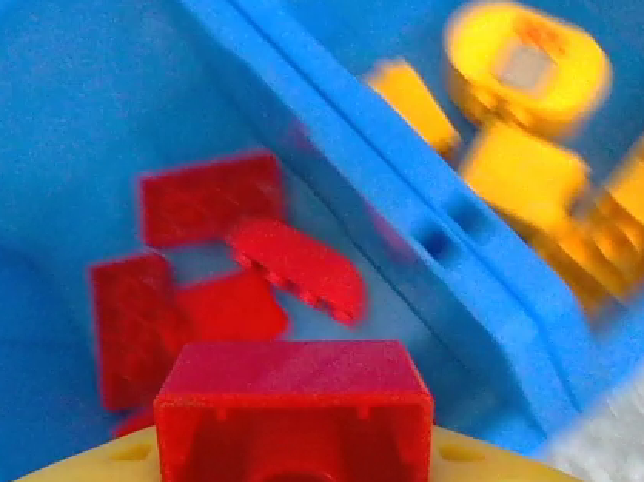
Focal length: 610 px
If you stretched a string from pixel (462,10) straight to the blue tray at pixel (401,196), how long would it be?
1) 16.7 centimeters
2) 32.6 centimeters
1
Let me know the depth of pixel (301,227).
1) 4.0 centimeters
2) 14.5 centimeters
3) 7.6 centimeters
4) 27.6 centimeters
4
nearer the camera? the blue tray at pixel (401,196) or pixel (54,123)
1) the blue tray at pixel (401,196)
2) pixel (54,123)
1
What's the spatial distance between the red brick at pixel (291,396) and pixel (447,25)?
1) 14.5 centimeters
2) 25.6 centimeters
2
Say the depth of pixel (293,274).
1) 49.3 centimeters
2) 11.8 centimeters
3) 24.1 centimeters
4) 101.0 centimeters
3
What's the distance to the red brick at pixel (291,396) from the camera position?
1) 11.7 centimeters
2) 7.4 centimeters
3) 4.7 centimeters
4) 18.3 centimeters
2
